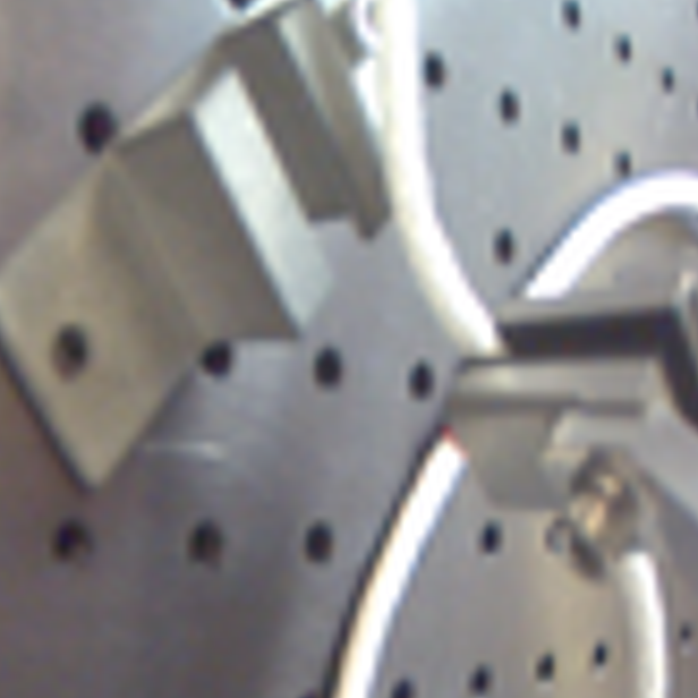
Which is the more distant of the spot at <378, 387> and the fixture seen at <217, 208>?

The spot at <378, 387>

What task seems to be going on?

Routing a cable through fixtures

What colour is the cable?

The cable is white.

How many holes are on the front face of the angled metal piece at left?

Just one

